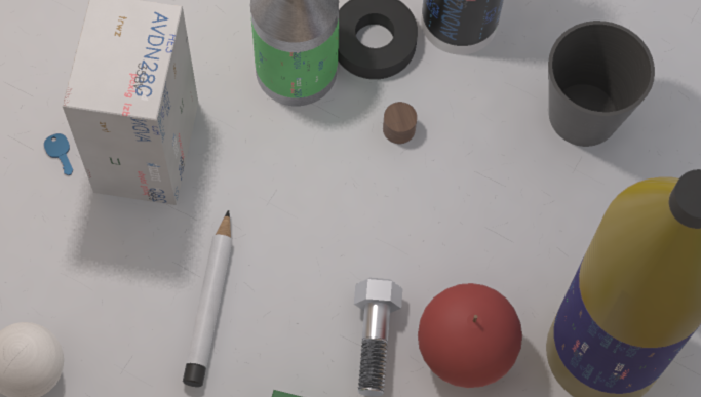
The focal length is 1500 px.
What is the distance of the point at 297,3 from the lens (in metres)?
1.09

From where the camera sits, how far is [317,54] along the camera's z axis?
1.14 metres

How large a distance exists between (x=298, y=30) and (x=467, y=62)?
18.3 cm

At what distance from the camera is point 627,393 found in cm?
108.3

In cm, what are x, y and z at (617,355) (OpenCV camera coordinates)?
(17.8, 10.5, 100.2)

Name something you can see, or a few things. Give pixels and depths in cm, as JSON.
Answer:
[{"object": "box", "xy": [132, 97], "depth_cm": 103.4}, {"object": "key", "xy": [59, 151], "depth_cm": 118.5}, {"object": "bolt", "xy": [376, 330], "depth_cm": 111.1}]

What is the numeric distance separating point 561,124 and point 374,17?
180 mm

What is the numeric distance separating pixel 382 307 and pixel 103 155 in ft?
0.77

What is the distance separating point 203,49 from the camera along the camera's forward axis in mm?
1225

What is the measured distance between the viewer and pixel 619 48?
3.821 ft

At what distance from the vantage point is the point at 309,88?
1.18 metres

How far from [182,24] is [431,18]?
8.87 inches

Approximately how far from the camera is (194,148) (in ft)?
3.91

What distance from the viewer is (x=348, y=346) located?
1.13 metres

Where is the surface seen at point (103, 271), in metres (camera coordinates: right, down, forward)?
(-0.190, 0.056, 1.151)
